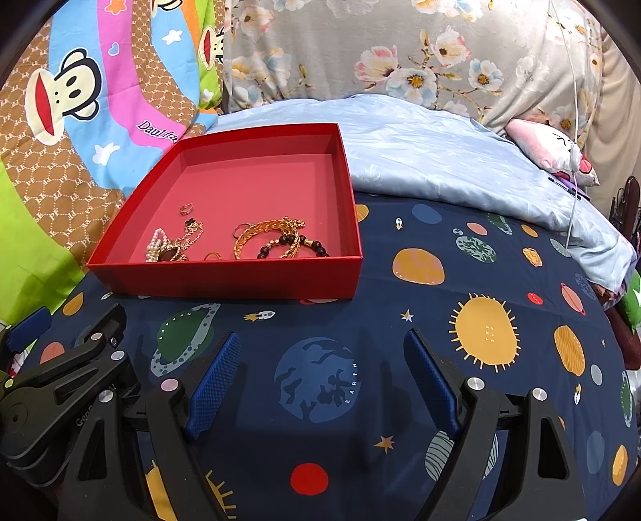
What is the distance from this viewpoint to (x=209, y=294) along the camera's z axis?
175mm

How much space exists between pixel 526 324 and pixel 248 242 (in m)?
0.26

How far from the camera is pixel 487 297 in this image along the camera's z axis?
0.18 metres

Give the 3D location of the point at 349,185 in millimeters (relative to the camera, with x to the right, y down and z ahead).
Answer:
(23, -70, 198)

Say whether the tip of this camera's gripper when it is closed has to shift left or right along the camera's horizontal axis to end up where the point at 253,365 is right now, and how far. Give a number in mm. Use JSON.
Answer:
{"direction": "left", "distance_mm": 44}

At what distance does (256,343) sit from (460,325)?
5.79 inches

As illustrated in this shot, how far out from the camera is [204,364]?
8.3 centimetres

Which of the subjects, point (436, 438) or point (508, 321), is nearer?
point (436, 438)

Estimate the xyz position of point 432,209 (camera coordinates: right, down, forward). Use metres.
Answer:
(0.145, -0.079, 0.297)

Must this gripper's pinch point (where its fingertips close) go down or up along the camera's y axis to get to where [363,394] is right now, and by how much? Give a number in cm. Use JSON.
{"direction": "down", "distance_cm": 3.6}

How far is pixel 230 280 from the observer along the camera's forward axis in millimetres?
163

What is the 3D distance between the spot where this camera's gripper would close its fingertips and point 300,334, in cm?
3.5

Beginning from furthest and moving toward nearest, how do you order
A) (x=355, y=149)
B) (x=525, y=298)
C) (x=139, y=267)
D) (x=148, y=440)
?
(x=355, y=149) > (x=525, y=298) > (x=139, y=267) > (x=148, y=440)

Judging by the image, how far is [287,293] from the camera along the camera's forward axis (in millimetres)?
175

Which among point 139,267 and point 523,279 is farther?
point 523,279

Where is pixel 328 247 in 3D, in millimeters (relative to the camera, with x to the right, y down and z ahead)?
(6, -20, 219)

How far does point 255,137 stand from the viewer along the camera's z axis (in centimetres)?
30.2

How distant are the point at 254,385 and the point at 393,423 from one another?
8.4cm

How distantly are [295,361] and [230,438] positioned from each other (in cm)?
6.2

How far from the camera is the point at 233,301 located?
17.8 centimetres

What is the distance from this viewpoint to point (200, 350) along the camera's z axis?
0.15m

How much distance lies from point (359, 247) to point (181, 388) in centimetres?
12.5

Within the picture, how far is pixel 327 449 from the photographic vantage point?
0.11m

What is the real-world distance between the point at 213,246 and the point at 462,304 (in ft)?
0.74

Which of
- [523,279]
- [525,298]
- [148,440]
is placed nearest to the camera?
[148,440]

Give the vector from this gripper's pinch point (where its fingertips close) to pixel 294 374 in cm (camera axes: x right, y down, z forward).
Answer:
(-1.7, 2.6, 1.0)

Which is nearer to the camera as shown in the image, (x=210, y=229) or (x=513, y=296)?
(x=513, y=296)
